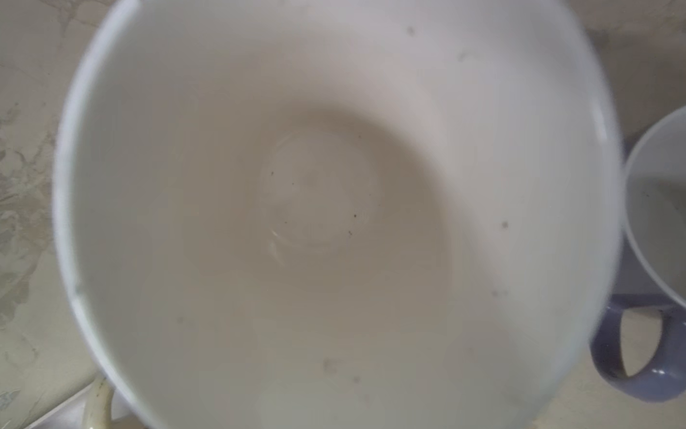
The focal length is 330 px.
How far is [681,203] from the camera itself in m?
0.216

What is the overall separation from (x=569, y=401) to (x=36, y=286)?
1.368 feet

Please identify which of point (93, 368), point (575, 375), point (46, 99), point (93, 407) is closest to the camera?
point (93, 407)

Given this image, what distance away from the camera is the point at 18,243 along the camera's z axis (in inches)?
11.24

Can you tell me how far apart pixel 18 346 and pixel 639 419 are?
457mm

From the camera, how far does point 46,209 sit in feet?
0.939

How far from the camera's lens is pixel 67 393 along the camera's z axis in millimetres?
256

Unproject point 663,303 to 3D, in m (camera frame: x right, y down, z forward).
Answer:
(0.128, 0.033, 0.143)

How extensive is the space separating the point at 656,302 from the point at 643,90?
0.505ft

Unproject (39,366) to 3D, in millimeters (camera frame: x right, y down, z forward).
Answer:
(-259, 121, 263)

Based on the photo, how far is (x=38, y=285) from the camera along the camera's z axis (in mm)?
275

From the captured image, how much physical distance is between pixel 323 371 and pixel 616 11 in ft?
0.996

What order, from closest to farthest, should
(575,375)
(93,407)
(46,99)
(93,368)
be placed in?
(93,407), (575,375), (93,368), (46,99)

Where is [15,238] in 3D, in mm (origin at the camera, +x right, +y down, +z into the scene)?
(-312, 21, 287)

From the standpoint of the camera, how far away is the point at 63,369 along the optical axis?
0.852 ft

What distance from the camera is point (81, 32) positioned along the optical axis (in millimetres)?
315

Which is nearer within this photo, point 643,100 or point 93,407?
point 93,407

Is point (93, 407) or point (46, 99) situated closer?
point (93, 407)

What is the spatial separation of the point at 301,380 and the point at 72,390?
29.2cm

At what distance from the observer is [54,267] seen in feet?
0.904

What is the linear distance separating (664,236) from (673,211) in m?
0.016

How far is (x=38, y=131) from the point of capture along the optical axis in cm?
30.3

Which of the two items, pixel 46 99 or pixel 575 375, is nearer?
pixel 575 375
